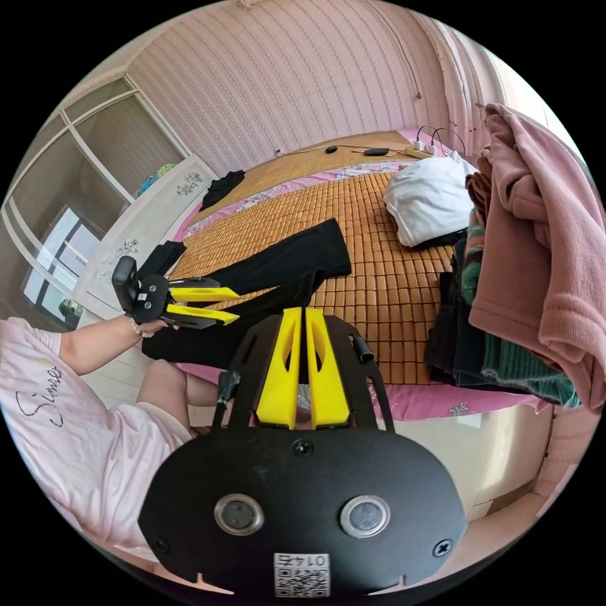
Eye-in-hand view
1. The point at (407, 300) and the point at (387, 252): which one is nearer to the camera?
the point at (407, 300)
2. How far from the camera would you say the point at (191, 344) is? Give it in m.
0.662 m
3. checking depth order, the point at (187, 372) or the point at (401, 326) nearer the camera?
the point at (401, 326)
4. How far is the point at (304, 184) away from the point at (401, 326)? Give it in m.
1.047 m
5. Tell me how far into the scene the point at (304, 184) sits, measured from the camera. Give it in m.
0.979 m
